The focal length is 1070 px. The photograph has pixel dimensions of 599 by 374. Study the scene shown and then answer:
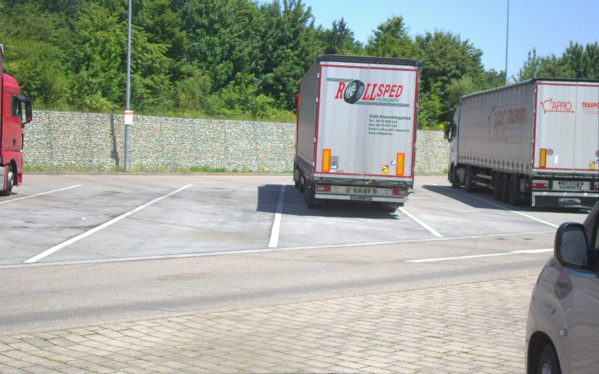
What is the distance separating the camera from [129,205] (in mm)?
27273

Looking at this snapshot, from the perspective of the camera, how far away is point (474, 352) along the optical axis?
808 centimetres

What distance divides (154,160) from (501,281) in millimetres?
38151

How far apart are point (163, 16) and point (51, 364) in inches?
1977

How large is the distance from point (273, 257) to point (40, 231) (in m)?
5.35

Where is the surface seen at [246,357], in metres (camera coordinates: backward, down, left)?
(-7.62, 1.23, 0.36)

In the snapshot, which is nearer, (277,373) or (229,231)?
(277,373)

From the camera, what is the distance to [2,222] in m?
21.3

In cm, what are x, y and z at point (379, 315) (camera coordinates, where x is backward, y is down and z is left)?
(-979, 121, -75)

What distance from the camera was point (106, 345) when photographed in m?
8.00

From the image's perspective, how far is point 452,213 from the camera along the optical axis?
98.4 ft

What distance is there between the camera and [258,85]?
58.0 m

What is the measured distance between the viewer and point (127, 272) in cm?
1445

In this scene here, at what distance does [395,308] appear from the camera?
33.5 feet

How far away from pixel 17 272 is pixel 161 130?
36.1 meters

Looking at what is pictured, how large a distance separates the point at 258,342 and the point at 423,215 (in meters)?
20.8

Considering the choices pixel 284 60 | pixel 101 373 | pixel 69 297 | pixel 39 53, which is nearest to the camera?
pixel 101 373

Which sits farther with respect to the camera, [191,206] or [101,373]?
[191,206]

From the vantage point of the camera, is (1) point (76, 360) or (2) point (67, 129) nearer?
(1) point (76, 360)

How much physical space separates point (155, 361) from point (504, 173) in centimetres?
3202

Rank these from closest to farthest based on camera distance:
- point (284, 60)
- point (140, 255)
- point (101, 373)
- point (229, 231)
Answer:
point (101, 373)
point (140, 255)
point (229, 231)
point (284, 60)

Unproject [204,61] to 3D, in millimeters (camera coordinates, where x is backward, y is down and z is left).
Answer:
(-55946, -6342, 4856)

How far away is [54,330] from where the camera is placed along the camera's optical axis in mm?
9234
